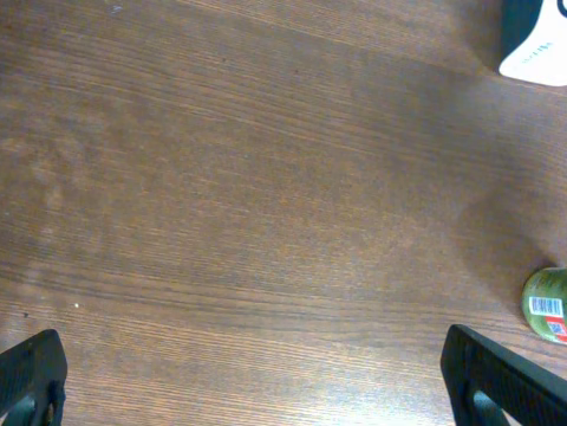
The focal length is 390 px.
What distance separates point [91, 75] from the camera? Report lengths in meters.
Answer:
Point [91, 75] lies at roughly 0.319 meters from the camera.
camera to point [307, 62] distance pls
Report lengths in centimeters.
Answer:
Point [307, 62] is at a depth of 36.5 centimeters.
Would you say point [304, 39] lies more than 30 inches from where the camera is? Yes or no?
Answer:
No.
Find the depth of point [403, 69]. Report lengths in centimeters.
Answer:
The camera sees point [403, 69] at a depth of 38.6 centimeters.
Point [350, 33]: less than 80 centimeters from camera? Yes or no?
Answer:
Yes.
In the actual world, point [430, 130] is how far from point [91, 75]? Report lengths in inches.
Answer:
The distance of point [430, 130] from point [91, 75] is about 12.4 inches.
